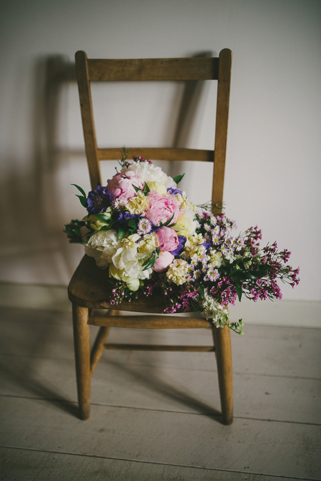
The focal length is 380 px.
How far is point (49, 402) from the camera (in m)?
1.068
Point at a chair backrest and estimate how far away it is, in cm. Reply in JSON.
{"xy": [157, 73], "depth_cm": 95.3}
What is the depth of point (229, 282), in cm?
80.6
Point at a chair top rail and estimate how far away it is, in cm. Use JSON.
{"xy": [152, 69], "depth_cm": 95.2}
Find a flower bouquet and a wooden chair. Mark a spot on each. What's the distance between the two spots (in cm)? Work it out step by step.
Flower bouquet: at (175, 246), depth ≈ 79.9 cm
Wooden chair: at (94, 276), depth ≈ 92.8 cm
Offset across the image ≈ 20.7 cm
Depth offset = 92.8 - 79.9 = 12.9 cm
Total distance = sqrt(offset across the image^2 + depth offset^2) = sqrt(20.7^2 + 12.9^2) = 24.4 cm
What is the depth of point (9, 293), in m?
1.402
